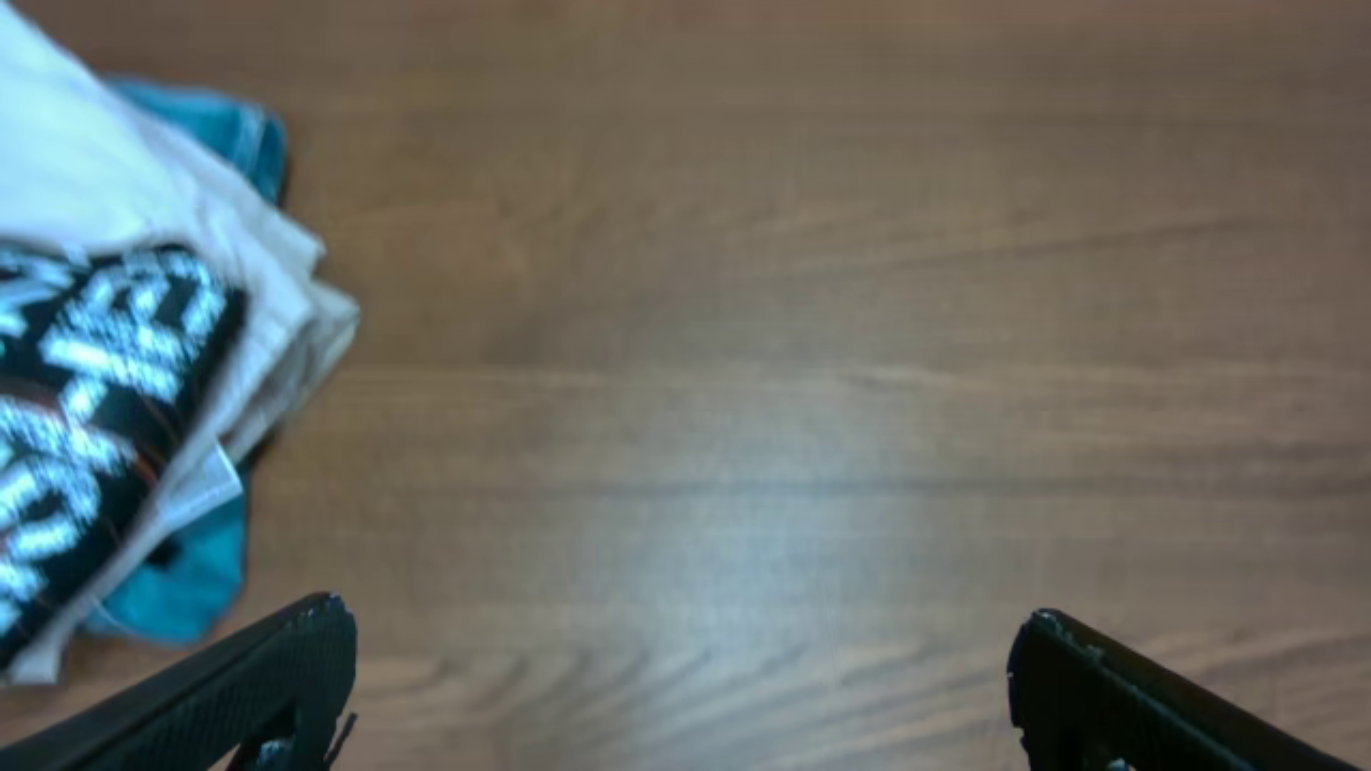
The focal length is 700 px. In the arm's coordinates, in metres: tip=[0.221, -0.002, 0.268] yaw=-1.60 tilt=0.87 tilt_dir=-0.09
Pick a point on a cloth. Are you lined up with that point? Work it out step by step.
Cloth: pixel (112, 183)
Where the gripper would land if it went straight down: (637, 673)
Gap right in the picture ≈ -0.271 m
Gap up in the picture ≈ 0.218 m
Picture right, in the arm's axes = (cos(yaw), sin(yaw)) = (cos(-1.60), sin(-1.60)) = (-0.029, -1.000)
Picture up, in the arm's axes = (-sin(yaw), cos(yaw)) = (1.000, -0.029)
Move = gap right × picture right + gap up × picture up = -0.271 × (-0.029, -1.000) + 0.218 × (1.000, -0.029) = (0.226, 0.265) m
Goal = tip + move = (0.221, -0.002) + (0.226, 0.265) = (0.447, 0.263) m
Length of the move = √(0.226² + 0.265²) = 0.348 m
Lined up (within 0.02 m)? 0.348 ≥ 0.02, so no
